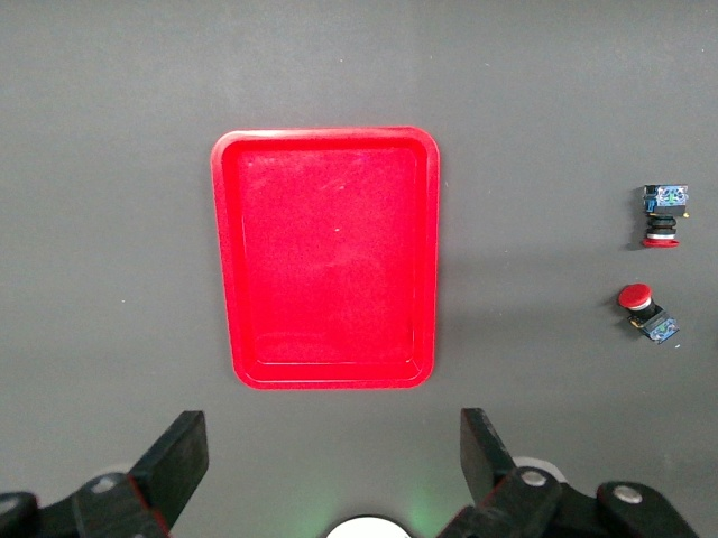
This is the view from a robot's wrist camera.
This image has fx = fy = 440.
Q1. Would a 60 cm slot accommodate the red tray located at (325, 258) widthwise? Reply YES or NO.
A1. YES

Q2. What's the distance to the red buttons located at (645, 308) from the camera position?
A2. roughly 55.1 cm

